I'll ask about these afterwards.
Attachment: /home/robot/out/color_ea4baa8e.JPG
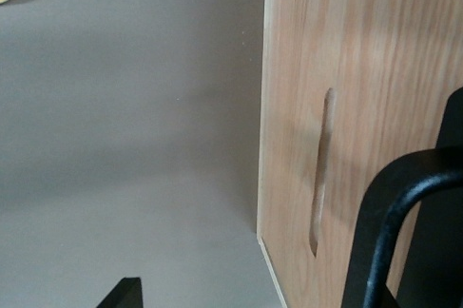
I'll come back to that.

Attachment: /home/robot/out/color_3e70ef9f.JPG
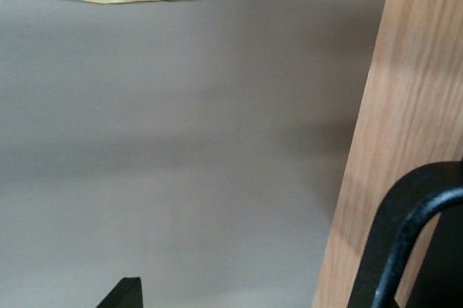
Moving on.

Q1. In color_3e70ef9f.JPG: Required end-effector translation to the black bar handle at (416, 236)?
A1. 5.2cm to the right, 3.6cm up, 5.4cm back

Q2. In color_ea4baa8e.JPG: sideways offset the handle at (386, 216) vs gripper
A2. 4.5cm to the right

